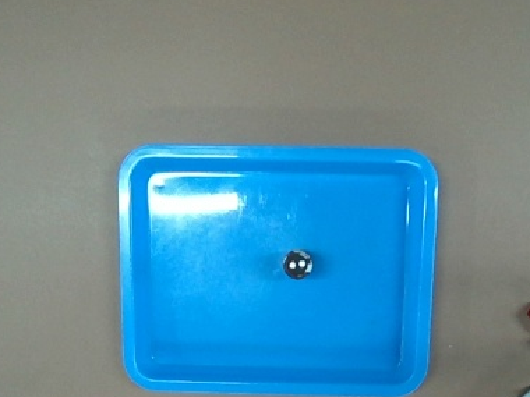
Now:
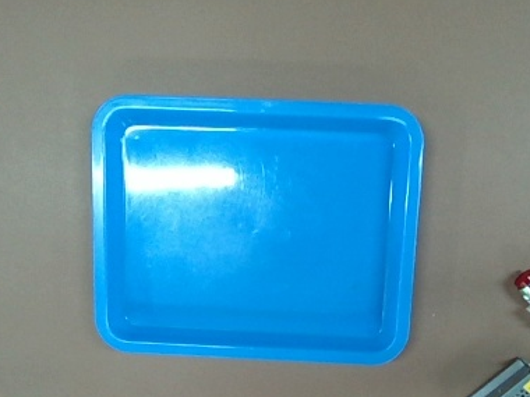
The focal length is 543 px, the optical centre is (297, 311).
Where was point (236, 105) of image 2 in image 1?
[258, 152]
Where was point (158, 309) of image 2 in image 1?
[183, 348]
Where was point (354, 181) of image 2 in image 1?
[372, 221]
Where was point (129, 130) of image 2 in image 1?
[154, 177]
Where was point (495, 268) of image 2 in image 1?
[509, 300]
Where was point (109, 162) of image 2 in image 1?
[135, 208]
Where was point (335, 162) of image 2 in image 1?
[352, 203]
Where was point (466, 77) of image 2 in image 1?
[476, 120]
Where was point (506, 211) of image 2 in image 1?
[518, 245]
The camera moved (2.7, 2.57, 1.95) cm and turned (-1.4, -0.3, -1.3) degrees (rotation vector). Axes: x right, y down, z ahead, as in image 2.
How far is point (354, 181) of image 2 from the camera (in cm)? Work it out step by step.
In image 1: (372, 221)
Lens distortion: small
Corrected for the turn = (372, 221) rotated by (1.4, 0.3, 1.3) degrees = (377, 209)
Parallax in y = 209 - 181 = 28 px
Pixels from centre = 209 - 311 = -102 px
Depth = (focal length * move down - pixels from centre * move ahead) / parallax = (543 * 2.57 - (-102) * 1.95) / 28 = (1395.51 - (-198.9)) / 28 = 1594.41 / 28 = 56.9 cm
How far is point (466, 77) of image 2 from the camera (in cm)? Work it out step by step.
In image 1: (476, 120)
Lens distortion: small
Corrected for the turn = (476, 120) rotated by (1.4, 0.3, 1.3) degrees = (485, 109)
Parallax in y = 109 - 77 = 32 px
Pixels from centre = 109 - 311 = -202 px
Depth = (focal length * move down - pixels from centre * move ahead) / parallax = (543 * 2.57 - (-202) * 1.95) / 32 = (1395.51 - (-393.9)) / 32 = 1789.41 / 32 = 55.9 cm
